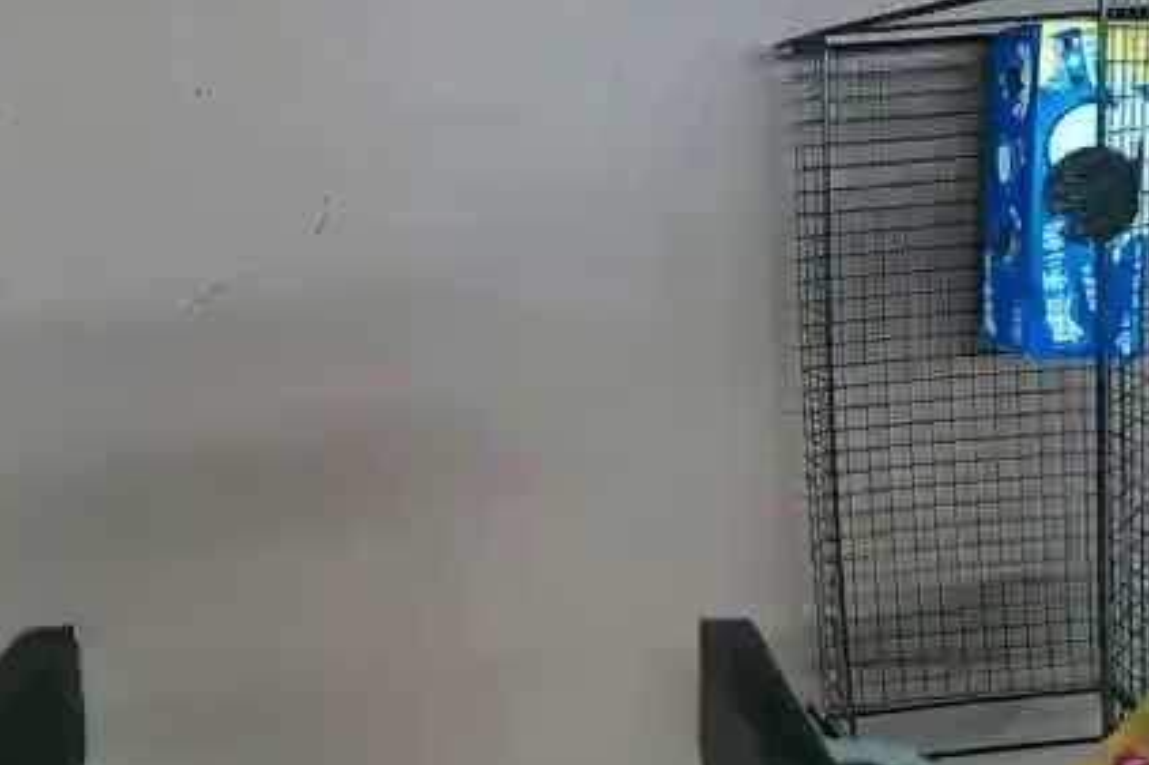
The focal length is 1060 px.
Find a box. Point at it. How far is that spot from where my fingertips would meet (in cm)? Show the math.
Where the fingertips would meet: at (400, 630), depth: about 15.6 cm
Box: at (1057, 189), depth: about 53.4 cm
Ahead = object depth - fingertip depth = 53.4 - 15.6 = 37.8 cm
Right of the fingertips: about 31.4 cm
Down from the fingertips: about -9.1 cm
Distance = sqrt(ahead^2 + right^2 + down^2) = sqrt(37.8^2 + 31.4^2 + (-9.1)^2) = 50.0 cm
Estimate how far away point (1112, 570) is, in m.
0.603
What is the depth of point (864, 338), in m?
0.602
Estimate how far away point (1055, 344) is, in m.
0.542
